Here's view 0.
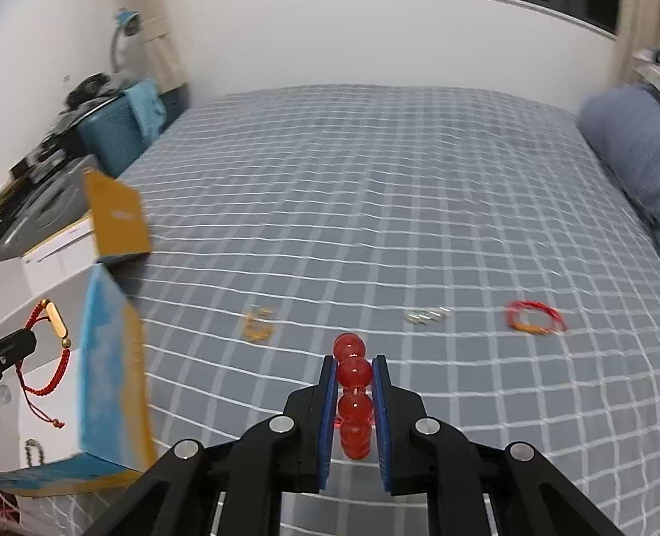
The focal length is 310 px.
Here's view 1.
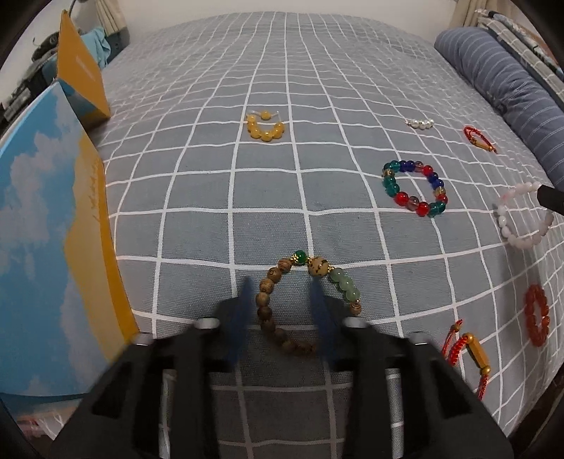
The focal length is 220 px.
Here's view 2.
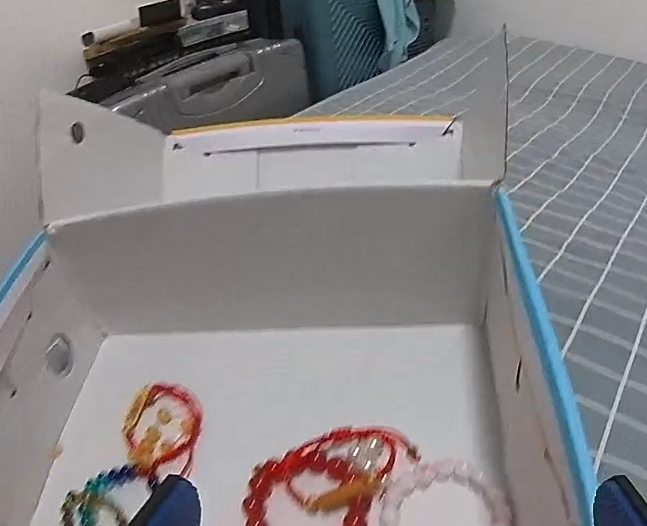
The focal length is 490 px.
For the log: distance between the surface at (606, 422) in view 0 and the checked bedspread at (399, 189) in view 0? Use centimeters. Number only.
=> 49.6
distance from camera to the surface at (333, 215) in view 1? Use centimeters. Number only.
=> 13.8
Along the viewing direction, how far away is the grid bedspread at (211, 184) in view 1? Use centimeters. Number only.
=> 15.0
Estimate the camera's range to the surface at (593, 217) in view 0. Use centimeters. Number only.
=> 45.5
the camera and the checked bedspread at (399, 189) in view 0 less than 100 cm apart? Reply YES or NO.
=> YES
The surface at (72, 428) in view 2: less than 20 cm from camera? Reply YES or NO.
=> NO
